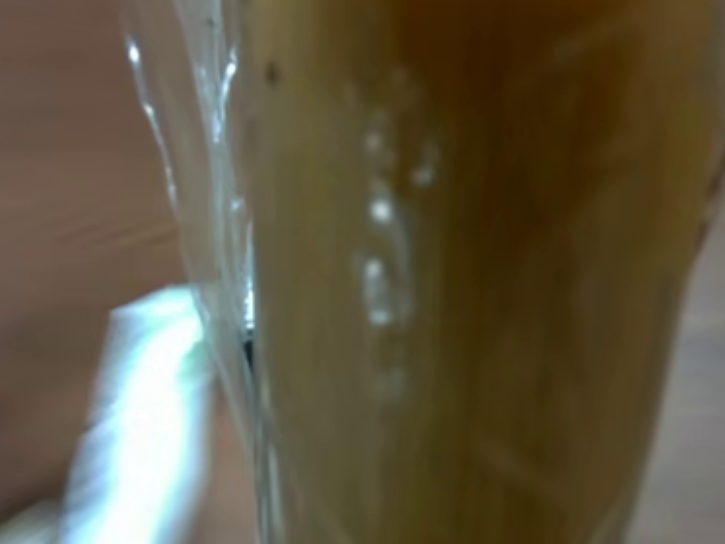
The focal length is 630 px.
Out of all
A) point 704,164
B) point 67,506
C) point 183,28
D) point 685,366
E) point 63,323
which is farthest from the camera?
point 183,28

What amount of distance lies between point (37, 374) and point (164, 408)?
0.123m

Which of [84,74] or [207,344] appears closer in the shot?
[207,344]

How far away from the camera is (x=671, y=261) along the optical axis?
1.267 ft

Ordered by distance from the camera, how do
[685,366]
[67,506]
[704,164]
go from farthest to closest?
[67,506] → [704,164] → [685,366]

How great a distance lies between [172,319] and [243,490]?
0.129m

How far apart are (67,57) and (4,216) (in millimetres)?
143

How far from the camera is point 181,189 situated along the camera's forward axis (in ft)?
1.605

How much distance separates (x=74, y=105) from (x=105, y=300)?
0.171m

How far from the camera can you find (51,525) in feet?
1.441

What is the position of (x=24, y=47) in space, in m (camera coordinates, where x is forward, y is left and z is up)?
(0.567, 0.285, 0.191)

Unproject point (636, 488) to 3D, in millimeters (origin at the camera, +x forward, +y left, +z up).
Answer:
(357, -163, -129)

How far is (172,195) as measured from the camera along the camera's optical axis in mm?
490

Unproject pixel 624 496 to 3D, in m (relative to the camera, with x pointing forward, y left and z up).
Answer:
(0.357, -0.156, -0.134)

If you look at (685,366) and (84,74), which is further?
(84,74)

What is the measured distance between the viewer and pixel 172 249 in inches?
18.82

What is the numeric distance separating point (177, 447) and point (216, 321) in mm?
88

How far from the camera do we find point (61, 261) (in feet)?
1.640

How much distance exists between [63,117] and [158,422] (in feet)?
0.906

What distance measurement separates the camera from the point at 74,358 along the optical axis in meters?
0.475

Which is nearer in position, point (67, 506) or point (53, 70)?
point (67, 506)

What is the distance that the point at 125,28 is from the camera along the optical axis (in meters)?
0.545

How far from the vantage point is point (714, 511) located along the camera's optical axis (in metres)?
0.343
